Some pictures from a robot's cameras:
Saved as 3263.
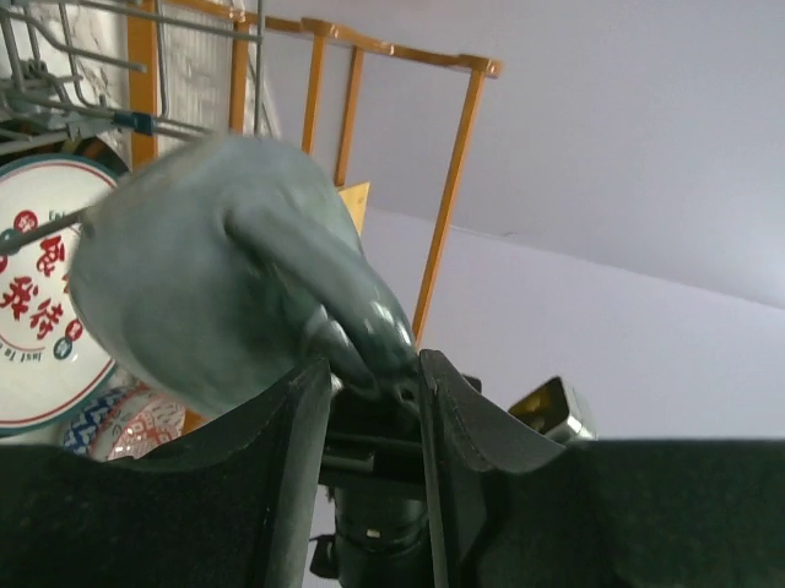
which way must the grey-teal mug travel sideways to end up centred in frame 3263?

right

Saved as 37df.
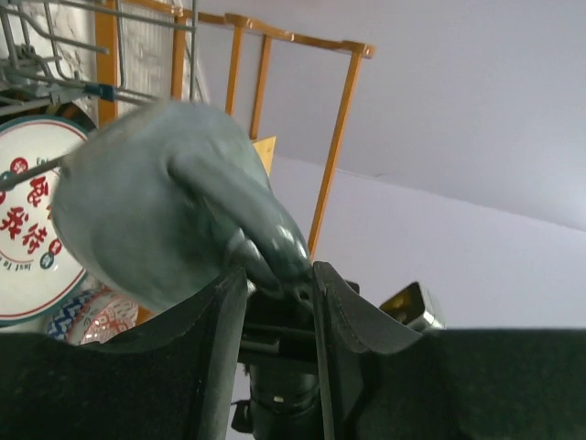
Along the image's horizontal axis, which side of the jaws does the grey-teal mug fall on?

left

